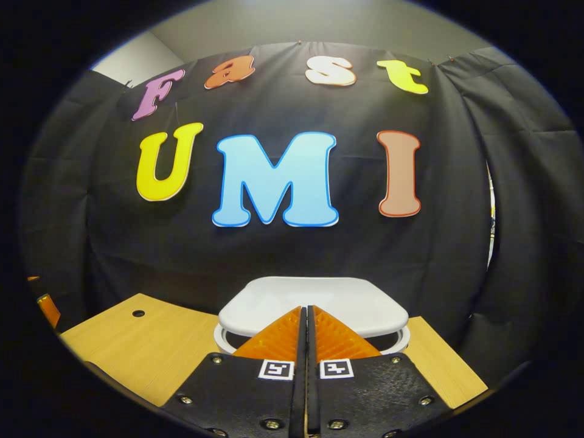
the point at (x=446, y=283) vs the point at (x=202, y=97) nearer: point at (x=446, y=283)
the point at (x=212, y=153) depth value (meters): 0.547
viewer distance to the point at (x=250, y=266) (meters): 0.561
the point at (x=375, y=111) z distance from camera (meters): 0.497
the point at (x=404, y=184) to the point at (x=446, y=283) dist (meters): 0.411
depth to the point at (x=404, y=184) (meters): 0.508
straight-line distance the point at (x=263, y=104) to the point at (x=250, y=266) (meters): 0.580
